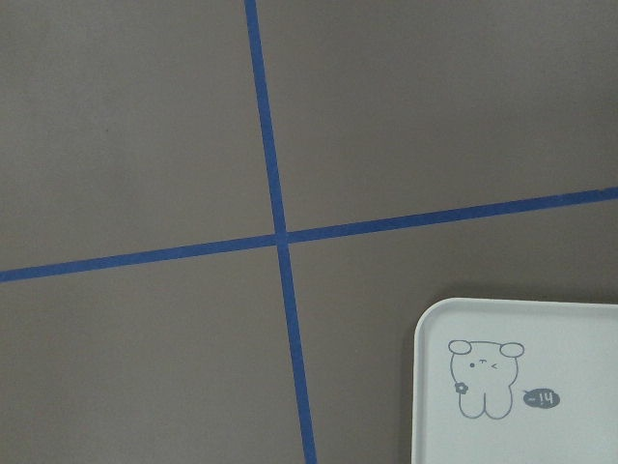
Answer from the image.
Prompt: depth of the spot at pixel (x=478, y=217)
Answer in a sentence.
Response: It's 14.7 inches away.

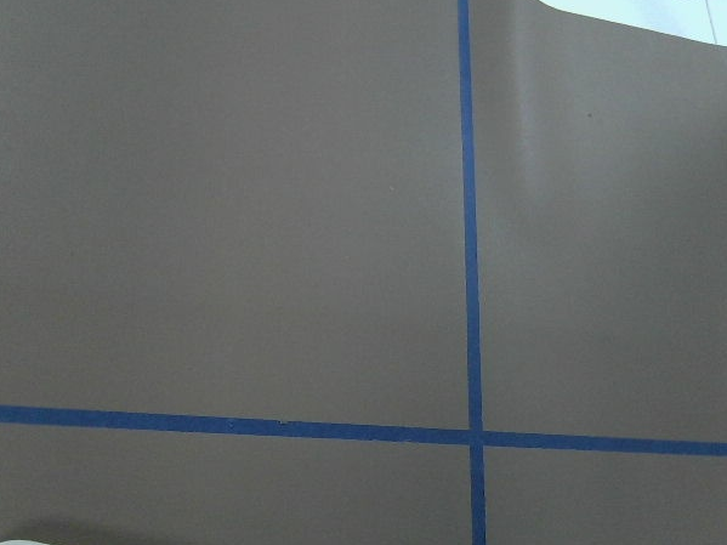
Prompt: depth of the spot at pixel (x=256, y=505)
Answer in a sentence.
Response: It's 13.7 inches away.

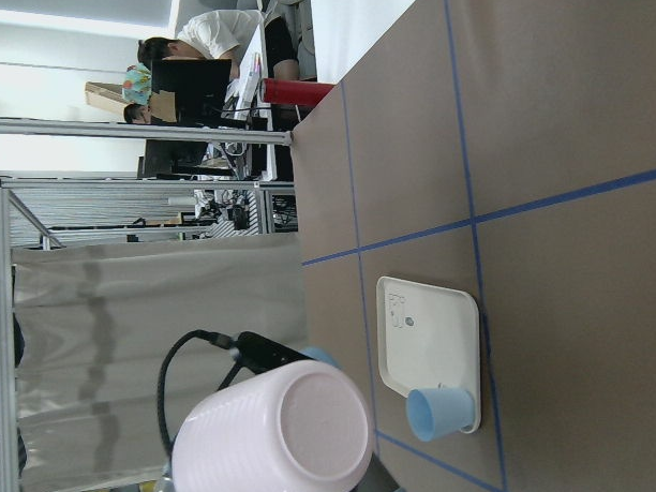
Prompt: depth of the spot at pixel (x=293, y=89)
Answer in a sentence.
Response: It's 52.8 inches away.

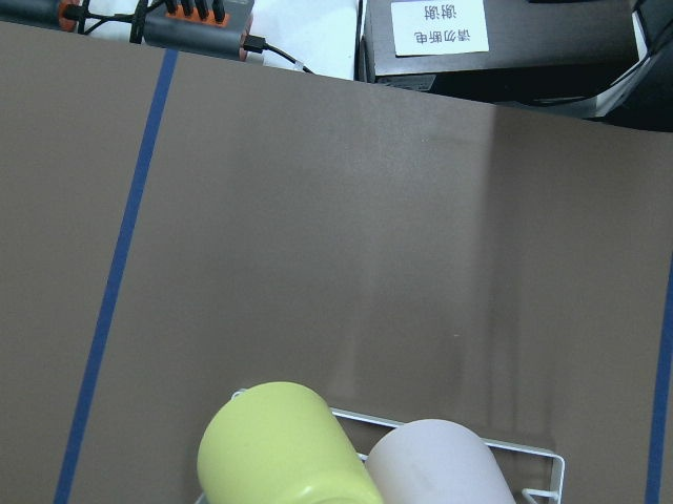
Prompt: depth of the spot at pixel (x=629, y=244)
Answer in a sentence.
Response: It's 14.1 inches away.

